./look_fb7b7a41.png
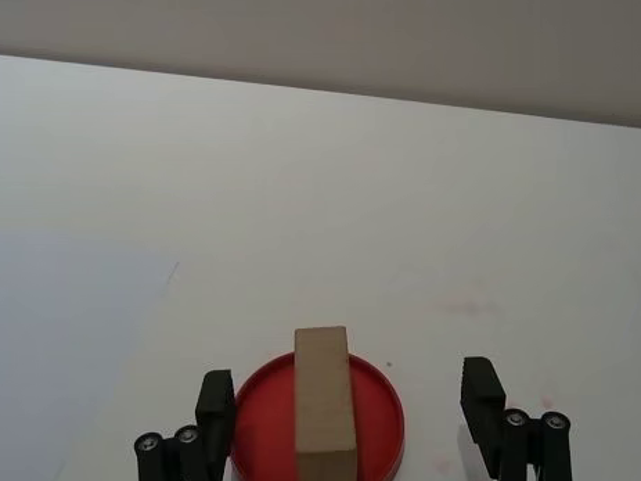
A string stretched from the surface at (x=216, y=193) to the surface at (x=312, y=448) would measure 18.7 centimetres.
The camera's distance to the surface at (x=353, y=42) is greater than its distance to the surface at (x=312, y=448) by 21.9 centimetres.
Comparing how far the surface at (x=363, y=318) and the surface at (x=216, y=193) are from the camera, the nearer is the surface at (x=363, y=318).
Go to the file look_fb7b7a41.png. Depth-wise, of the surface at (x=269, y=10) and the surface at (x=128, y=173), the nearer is the surface at (x=128, y=173).
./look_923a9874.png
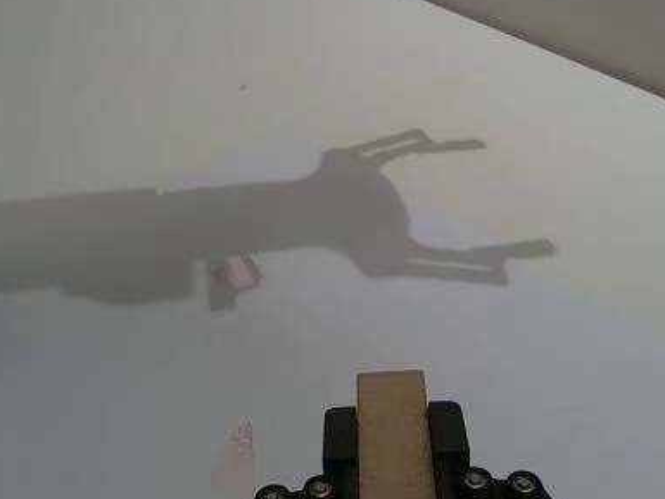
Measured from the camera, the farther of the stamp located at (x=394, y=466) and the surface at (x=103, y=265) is the surface at (x=103, y=265).
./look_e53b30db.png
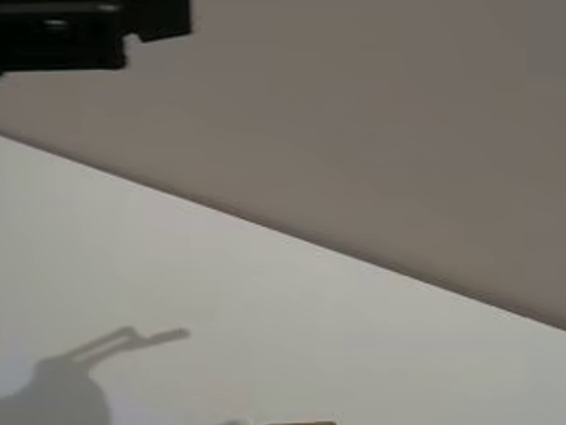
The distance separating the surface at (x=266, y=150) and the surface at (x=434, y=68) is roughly 14.0 centimetres.
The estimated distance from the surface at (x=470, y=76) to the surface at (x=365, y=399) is 18.6 centimetres.
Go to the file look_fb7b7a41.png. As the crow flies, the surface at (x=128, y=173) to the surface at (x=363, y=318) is 17.5 centimetres.
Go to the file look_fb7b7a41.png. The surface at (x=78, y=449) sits 20.1 centimetres from the camera.
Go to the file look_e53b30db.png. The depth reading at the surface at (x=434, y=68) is 43.0 centimetres.
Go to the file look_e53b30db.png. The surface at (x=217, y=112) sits 54.1 centimetres from the camera.
